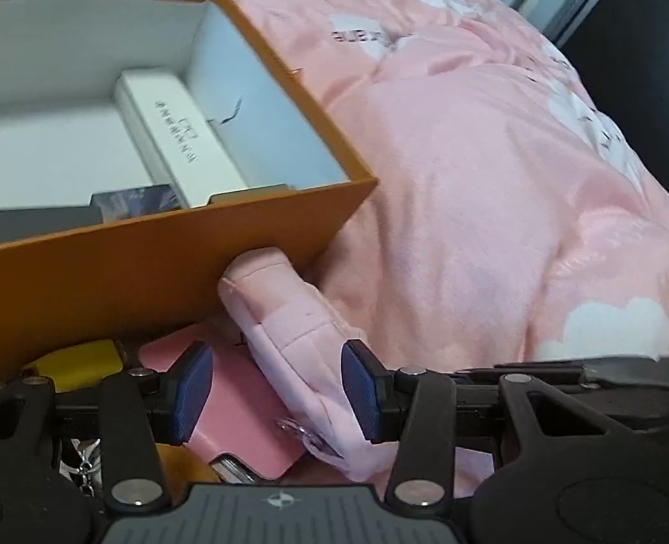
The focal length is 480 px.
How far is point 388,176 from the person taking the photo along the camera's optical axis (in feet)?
1.001

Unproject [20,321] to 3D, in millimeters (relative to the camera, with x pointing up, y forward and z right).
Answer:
(-23, 168, -128)

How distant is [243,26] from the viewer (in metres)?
0.306

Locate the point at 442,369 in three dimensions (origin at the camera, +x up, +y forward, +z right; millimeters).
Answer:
(-57, 270, 63)

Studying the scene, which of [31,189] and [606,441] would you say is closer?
[606,441]

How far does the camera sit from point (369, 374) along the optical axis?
4.57 inches

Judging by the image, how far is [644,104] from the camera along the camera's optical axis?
4.898ft

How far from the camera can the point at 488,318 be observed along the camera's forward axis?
273mm

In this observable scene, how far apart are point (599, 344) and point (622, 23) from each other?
6.159 ft

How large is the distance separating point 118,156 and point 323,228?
17.0 cm

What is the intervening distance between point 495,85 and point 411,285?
7.96 inches

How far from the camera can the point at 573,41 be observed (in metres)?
1.686

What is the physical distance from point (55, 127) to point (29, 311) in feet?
0.658

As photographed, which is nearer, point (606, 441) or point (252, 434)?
point (606, 441)

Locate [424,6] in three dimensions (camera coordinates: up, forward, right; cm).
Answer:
(42.9, 69.4, 15.9)

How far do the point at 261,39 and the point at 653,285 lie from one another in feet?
1.022

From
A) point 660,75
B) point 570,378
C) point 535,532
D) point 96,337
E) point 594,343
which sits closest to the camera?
point 535,532

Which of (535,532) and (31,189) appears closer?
(535,532)

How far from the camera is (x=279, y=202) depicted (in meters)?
0.215

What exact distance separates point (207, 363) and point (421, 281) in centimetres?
18.0

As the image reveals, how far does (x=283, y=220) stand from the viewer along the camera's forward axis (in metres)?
0.233

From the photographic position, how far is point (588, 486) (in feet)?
0.196

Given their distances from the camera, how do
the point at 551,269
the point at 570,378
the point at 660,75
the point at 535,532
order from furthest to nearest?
the point at 660,75 > the point at 551,269 > the point at 570,378 > the point at 535,532
